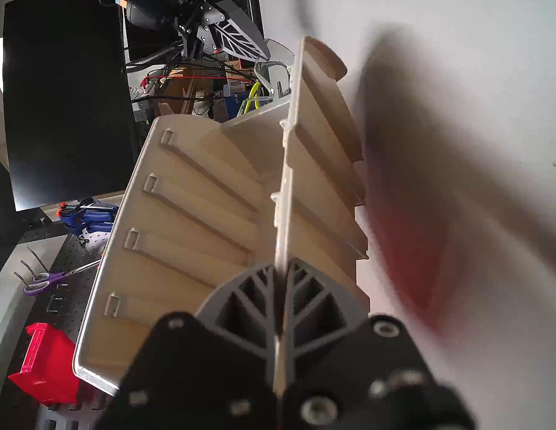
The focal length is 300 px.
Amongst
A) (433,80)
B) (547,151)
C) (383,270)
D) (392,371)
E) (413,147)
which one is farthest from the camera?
(383,270)

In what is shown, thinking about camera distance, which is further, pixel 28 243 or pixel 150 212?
pixel 28 243

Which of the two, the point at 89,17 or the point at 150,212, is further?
the point at 89,17

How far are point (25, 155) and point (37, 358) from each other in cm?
53.2

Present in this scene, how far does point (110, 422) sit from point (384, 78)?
0.740 feet

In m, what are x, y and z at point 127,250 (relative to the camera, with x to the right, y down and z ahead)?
(-0.101, 0.026, 0.199)

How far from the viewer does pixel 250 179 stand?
29.3 cm

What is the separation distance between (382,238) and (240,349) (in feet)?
0.736

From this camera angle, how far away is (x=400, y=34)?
163mm

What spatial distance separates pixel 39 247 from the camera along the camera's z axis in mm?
1004

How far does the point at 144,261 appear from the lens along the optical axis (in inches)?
8.03

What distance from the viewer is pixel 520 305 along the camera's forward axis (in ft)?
0.393

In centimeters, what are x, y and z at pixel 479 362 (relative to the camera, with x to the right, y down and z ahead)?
(11.4, 8.6, 15.7)

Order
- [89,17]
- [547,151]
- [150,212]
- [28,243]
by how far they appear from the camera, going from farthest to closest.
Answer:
[28,243]
[89,17]
[150,212]
[547,151]

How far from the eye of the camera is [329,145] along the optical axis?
176 millimetres

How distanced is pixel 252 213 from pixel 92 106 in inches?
25.85

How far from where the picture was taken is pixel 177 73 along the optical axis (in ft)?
4.708

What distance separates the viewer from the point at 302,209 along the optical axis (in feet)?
0.462

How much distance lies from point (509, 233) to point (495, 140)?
0.041m

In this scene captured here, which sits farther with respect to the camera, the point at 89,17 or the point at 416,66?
the point at 89,17

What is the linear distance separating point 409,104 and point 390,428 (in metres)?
0.176

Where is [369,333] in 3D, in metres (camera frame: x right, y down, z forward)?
(0.024, 0.032, 0.079)

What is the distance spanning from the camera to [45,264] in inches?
37.80
